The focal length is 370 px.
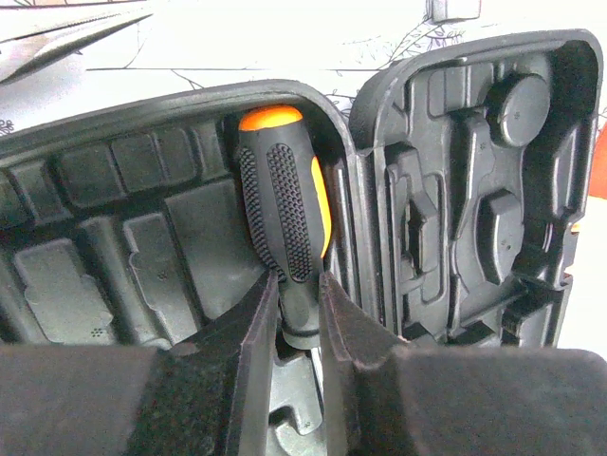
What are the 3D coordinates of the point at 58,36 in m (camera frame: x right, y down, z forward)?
(-0.076, -0.060, 0.112)

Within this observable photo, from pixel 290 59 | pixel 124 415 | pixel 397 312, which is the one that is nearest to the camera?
pixel 124 415

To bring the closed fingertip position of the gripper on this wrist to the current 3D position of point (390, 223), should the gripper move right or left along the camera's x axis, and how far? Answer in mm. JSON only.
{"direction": "right", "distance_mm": 40}

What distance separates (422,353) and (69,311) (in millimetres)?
121

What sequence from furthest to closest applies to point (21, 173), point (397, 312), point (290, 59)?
point (397, 312), point (290, 59), point (21, 173)

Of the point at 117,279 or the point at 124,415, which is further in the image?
the point at 117,279

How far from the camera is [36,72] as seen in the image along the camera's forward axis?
4.42 inches

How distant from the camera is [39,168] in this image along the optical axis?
0.354 feet

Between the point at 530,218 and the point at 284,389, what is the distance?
16.9cm

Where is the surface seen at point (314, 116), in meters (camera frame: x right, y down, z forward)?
(0.003, -0.040, 0.128)

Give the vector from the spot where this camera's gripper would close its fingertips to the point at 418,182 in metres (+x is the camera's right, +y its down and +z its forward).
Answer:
(0.056, -0.042, 0.021)

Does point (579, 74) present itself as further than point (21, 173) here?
Yes

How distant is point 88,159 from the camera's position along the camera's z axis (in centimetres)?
11.2

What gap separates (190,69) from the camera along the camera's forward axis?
13.1 cm

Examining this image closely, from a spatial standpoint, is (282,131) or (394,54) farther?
(394,54)

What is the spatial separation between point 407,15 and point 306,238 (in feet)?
0.36

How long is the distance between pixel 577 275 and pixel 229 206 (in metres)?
0.32

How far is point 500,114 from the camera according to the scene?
17.1 cm

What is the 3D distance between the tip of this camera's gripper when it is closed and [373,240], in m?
0.04

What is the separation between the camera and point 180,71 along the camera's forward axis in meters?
0.13

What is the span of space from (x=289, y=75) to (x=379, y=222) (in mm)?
69

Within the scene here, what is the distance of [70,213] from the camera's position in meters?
0.11

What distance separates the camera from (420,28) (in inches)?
6.52

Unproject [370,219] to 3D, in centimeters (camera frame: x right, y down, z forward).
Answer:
(2.6, -0.5, 14.6)

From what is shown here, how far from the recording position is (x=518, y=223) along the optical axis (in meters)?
0.21

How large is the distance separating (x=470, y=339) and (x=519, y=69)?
0.499ft

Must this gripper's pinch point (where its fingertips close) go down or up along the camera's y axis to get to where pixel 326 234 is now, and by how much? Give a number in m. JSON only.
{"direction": "up", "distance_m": 0.018}
